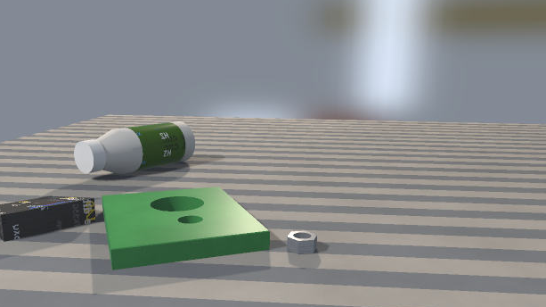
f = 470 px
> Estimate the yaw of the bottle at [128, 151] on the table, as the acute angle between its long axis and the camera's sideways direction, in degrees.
Approximately 56 deg.
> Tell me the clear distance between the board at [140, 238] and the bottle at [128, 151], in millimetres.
Approximately 89 mm.
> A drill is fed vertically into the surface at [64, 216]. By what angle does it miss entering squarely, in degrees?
Approximately 90 deg.
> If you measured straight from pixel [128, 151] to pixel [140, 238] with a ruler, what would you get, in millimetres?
Approximately 204 mm.
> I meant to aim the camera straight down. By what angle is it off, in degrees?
Approximately 80 deg.
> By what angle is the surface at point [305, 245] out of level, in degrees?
Approximately 90 deg.
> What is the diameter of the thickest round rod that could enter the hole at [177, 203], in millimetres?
Approximately 37 mm.
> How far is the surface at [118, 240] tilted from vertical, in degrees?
Approximately 90 deg.
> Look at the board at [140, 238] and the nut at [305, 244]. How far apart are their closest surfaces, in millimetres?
Approximately 10 mm.
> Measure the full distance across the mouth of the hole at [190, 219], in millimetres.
Approximately 16 mm.
